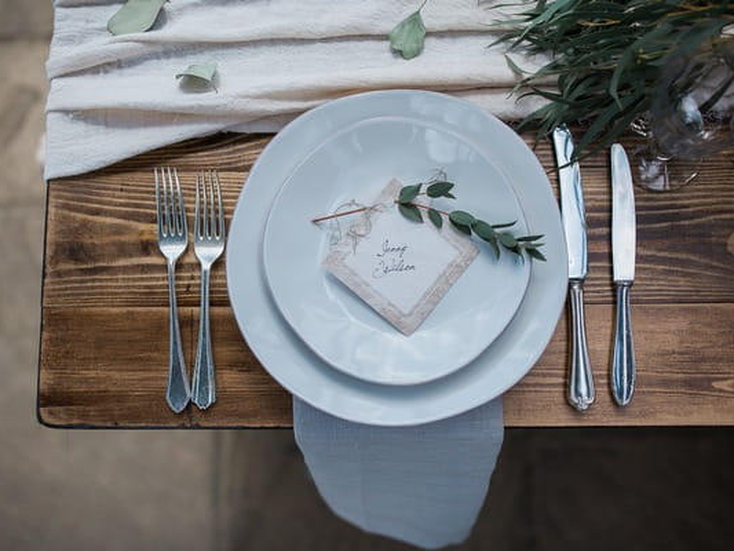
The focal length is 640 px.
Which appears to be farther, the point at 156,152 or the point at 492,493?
the point at 492,493

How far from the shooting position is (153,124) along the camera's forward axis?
25.9 inches

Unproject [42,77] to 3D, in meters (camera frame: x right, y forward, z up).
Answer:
(-0.64, 1.28, 0.39)

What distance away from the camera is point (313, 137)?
0.60 m

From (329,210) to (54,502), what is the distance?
0.98 metres

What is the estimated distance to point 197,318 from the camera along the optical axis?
2.10 ft

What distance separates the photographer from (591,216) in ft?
2.11

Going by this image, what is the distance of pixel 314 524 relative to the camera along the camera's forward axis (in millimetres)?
1195

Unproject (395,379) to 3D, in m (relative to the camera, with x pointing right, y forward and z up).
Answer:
(0.03, 0.57, -0.09)

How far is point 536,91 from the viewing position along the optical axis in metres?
0.61

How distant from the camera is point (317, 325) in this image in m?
0.58

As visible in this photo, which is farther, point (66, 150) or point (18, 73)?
point (18, 73)

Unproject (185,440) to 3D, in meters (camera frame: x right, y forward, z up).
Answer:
(-0.34, 1.22, -0.31)

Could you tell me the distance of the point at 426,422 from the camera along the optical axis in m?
0.56

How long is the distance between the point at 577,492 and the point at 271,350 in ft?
2.77

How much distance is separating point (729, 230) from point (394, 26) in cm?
40

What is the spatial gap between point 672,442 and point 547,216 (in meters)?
0.81

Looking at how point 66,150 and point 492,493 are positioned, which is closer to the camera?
point 66,150

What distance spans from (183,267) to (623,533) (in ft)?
3.19

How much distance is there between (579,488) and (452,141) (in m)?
0.85

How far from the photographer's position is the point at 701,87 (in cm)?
56
